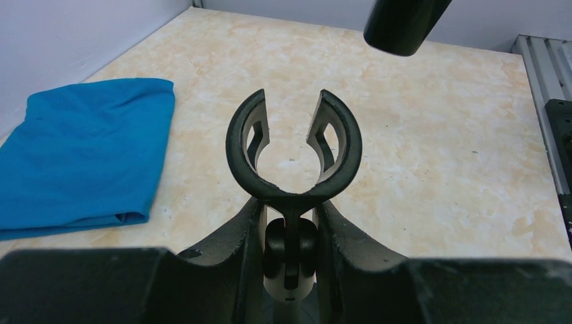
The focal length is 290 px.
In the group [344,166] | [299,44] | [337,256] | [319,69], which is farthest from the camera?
[299,44]

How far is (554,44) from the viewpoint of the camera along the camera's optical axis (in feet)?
1.749

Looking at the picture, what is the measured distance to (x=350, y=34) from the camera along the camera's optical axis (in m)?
0.586

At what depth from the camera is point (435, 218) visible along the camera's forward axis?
0.312 meters

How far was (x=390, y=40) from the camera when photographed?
91 mm

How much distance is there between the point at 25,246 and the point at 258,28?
0.526 metres

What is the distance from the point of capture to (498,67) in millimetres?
496

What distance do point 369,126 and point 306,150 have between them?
0.330 feet

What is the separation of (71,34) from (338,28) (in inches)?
19.37

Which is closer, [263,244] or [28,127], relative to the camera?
[263,244]

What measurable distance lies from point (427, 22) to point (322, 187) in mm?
60

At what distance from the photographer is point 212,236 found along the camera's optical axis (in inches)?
3.57

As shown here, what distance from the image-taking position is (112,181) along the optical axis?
1.073 feet

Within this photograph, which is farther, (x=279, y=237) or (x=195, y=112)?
(x=195, y=112)

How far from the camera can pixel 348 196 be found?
33.2 cm

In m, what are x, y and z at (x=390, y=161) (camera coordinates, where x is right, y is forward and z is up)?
(0.126, 0.366, 0.000)

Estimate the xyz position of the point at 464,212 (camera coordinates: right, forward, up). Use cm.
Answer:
(19.0, 31.6, -5.5)

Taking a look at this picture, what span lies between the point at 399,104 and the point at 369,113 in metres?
0.052

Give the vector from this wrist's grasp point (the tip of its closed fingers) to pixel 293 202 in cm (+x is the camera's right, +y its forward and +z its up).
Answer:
(0.1, -4.6, 0.5)

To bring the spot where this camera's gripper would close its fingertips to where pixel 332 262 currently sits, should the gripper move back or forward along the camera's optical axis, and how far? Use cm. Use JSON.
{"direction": "back", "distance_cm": 6.7}

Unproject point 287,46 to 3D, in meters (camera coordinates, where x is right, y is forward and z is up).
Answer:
(-0.006, 0.561, 0.223)

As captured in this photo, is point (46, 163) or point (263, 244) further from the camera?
point (46, 163)

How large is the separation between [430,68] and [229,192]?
0.403 metres

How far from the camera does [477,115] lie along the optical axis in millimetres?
419

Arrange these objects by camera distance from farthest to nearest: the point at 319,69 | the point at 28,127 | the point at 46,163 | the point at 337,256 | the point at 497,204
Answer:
the point at 319,69
the point at 28,127
the point at 46,163
the point at 497,204
the point at 337,256

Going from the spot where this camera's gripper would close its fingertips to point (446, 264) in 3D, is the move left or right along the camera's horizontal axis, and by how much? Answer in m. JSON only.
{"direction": "right", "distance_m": 0.018}

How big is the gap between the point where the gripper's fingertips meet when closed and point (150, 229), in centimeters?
22.6
